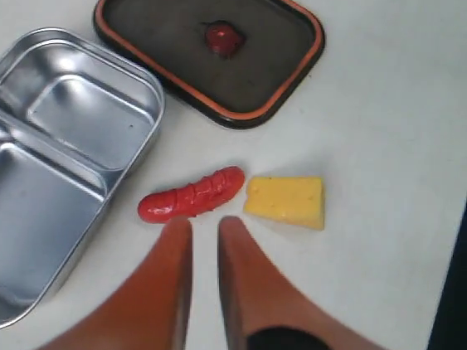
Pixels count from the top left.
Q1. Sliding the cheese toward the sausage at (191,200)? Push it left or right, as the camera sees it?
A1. left

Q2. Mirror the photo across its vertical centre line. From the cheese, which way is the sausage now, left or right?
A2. right

